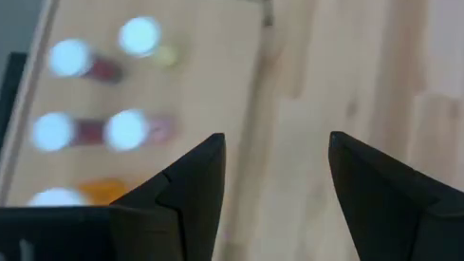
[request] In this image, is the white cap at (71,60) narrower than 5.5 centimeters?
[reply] Yes.
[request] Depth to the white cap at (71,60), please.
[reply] 21 centimeters.
